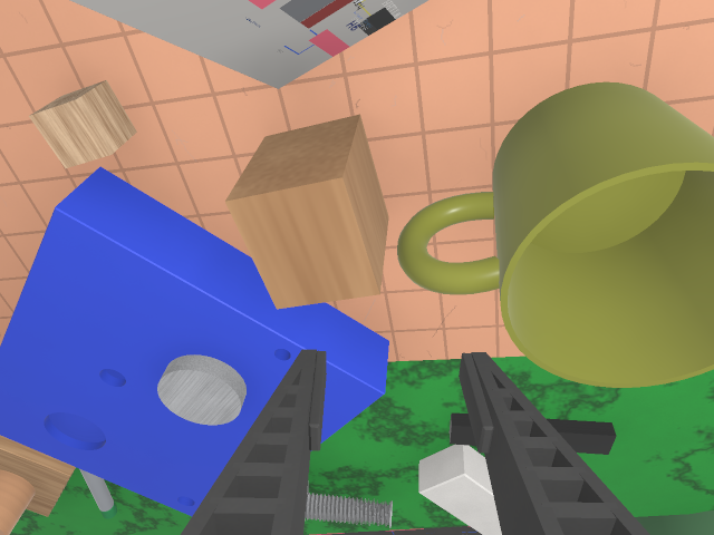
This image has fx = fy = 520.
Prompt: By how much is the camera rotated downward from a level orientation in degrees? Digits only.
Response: 52

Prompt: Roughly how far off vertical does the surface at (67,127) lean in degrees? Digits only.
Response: 90

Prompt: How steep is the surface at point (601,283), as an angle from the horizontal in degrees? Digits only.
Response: 86

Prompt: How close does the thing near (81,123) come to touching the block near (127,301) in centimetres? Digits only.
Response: 0.9

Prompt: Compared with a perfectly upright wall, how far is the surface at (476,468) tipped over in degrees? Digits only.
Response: 0

